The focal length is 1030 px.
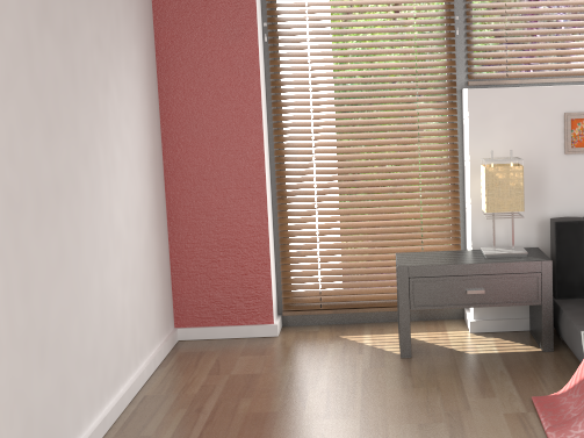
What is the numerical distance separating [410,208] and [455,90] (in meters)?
0.65

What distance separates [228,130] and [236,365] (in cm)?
117

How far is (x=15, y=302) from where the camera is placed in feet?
10.0

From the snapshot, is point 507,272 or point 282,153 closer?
point 507,272

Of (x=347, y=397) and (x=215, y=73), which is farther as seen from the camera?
(x=215, y=73)

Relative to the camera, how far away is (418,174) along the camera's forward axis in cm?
526

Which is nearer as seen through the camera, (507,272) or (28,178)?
(28,178)

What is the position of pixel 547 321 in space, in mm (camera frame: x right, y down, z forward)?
(1156, 463, 4571)

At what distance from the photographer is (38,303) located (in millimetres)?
3255

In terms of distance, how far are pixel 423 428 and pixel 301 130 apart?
2.06 meters

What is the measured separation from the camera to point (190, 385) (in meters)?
4.43

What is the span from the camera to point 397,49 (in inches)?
205

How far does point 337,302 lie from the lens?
539cm

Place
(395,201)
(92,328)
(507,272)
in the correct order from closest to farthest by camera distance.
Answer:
(92,328) → (507,272) → (395,201)

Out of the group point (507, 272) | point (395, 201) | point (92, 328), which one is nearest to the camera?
point (92, 328)

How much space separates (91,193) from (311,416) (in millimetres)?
1162

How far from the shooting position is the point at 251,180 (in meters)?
5.15

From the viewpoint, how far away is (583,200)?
493cm

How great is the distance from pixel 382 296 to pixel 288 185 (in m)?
0.76

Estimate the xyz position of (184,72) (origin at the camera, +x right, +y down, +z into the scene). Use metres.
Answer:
(-0.52, -0.71, 5.11)

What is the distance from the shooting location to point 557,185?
16.2 feet

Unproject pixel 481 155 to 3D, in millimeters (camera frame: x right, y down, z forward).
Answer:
(918, -311, 4945)

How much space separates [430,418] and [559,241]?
4.64ft
